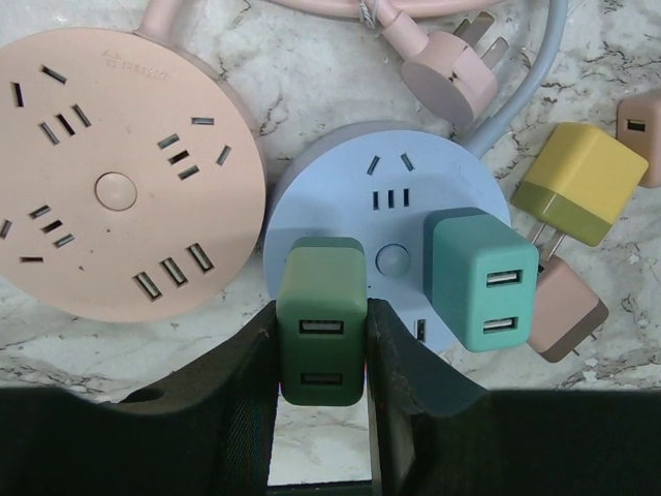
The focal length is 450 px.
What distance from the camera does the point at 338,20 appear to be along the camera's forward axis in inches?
7.08

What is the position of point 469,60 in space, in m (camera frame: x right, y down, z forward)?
(0.050, -0.068, 0.160)

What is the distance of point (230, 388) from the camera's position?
78 millimetres

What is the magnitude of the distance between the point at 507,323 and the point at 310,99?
119 mm

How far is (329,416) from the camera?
250 mm

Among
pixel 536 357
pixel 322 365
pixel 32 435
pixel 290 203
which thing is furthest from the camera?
pixel 536 357

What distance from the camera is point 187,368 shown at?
0.294 feet

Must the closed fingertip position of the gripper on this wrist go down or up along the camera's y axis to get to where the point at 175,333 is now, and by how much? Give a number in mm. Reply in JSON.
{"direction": "down", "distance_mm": 21}

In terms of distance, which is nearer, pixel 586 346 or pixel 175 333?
pixel 175 333

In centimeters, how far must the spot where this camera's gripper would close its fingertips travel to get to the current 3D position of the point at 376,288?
4.8

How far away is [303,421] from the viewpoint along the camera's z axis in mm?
248

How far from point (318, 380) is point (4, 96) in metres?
0.137

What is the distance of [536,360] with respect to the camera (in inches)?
10.06

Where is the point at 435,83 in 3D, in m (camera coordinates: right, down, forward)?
(0.040, -0.063, 0.169)

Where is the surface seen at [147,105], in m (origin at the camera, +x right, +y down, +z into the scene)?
(-0.063, -0.049, 0.155)

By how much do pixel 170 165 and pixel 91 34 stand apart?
1.84 inches

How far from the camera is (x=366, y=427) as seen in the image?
0.840ft

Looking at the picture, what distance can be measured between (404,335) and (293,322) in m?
0.033

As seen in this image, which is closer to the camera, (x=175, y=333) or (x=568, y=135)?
(x=568, y=135)

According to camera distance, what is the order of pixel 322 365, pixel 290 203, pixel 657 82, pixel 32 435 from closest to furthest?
pixel 32 435, pixel 322 365, pixel 290 203, pixel 657 82

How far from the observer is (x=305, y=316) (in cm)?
12.4

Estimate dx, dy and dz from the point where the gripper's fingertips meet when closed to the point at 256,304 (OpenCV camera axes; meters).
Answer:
(-0.034, 0.007, 0.070)

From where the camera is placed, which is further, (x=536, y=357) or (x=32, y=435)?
(x=536, y=357)

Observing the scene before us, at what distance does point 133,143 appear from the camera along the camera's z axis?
0.159 metres

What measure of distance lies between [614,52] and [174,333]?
244 millimetres

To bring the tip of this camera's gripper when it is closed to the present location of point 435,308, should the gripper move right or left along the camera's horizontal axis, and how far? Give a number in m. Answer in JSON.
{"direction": "right", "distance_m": 0.044}

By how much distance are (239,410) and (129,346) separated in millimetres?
164
